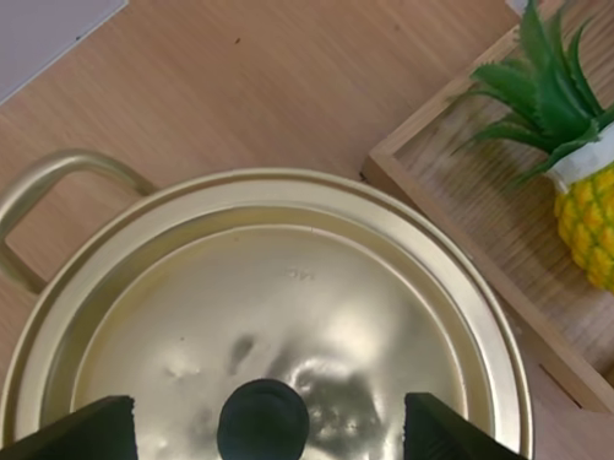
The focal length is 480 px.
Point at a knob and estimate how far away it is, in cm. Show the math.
Location: (264, 428)
Endpoints: (217, 430), (309, 430)
Apparent size = 309 - 217 = 92 px
Physical size ~ 2.7 cm
Distance = focal length * physical size / apparent size = 480 * 2.7 / 92 = 14.1 cm
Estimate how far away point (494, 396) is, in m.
0.159
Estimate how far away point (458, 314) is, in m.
0.163
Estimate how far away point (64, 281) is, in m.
0.157
